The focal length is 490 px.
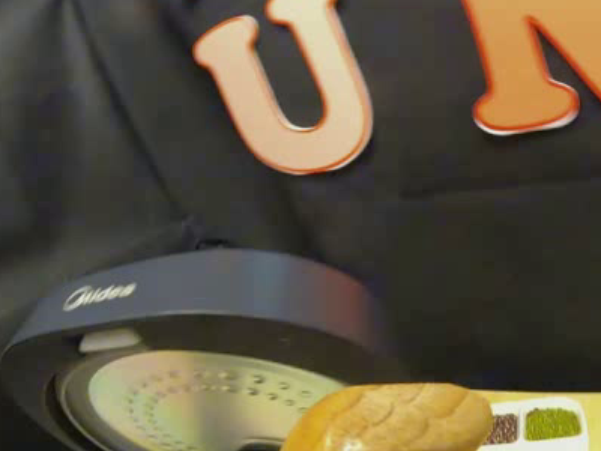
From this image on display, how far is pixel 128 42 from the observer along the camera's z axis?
804 mm

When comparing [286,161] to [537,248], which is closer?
[537,248]

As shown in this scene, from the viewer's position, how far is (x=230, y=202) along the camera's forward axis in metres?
0.841

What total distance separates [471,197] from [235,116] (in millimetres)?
403

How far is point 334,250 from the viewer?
0.749 meters

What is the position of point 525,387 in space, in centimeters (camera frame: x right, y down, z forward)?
(33.5, 26.9, 62.2)

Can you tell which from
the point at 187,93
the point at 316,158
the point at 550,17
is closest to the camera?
the point at 550,17

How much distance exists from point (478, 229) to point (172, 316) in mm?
514

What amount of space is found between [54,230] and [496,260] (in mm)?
725

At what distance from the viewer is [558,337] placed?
22.20 inches

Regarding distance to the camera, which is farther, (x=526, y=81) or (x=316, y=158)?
(x=316, y=158)

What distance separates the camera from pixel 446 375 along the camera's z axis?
705mm

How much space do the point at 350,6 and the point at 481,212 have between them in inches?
13.45

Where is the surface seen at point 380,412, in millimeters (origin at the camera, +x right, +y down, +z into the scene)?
(15, 39, 81)

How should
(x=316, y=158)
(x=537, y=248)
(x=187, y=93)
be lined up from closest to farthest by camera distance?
(x=537, y=248)
(x=316, y=158)
(x=187, y=93)

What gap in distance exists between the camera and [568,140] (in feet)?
1.535

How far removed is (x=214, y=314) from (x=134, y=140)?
0.865 metres

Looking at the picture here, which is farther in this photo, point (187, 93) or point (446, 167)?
point (187, 93)

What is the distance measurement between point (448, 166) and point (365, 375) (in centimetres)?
46.6

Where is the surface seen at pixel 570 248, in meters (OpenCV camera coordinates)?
(0.325, 0.029, 0.514)

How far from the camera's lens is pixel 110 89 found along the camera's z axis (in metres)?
0.890

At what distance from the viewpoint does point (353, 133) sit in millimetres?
638

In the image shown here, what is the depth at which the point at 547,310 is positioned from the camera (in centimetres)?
56.1
